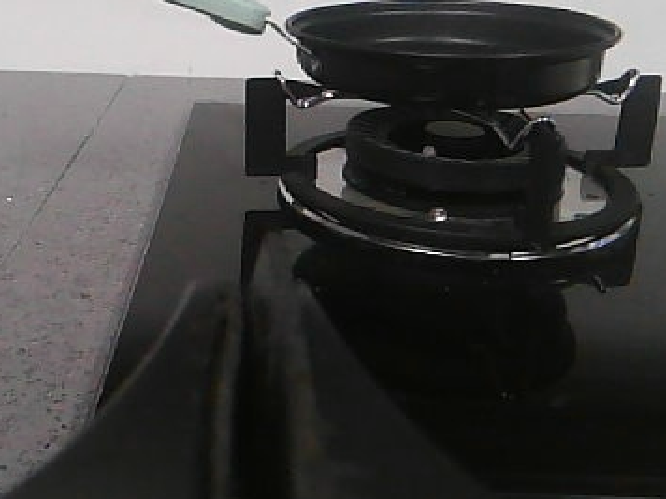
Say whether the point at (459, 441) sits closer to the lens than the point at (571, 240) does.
yep
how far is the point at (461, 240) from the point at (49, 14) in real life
43.7 centimetres
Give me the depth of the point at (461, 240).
40.5 centimetres
